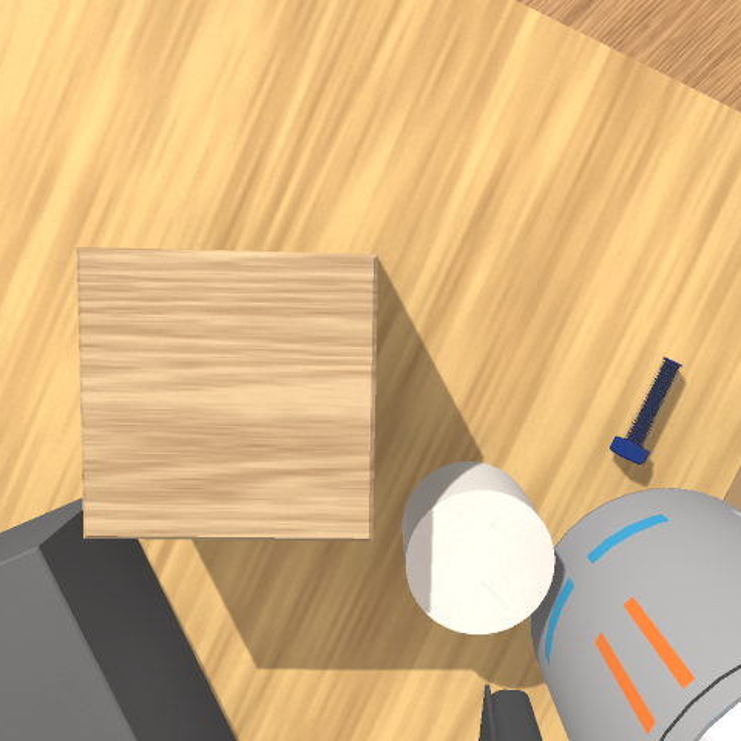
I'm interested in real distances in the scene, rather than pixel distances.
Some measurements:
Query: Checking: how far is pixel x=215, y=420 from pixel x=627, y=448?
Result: 112 millimetres.
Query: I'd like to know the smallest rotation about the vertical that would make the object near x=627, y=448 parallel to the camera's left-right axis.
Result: 66°.
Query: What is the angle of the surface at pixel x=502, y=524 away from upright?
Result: 90°.
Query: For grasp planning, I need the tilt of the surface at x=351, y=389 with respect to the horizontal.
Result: 0°.
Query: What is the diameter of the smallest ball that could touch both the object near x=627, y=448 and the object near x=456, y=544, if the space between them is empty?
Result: 26 millimetres.
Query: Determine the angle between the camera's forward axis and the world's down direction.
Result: 7°.
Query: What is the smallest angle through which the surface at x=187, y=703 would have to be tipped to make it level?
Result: 90°.
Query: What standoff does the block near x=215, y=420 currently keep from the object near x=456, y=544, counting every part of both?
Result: 12 millimetres.
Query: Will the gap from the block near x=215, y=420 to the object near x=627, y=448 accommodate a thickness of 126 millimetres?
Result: No.
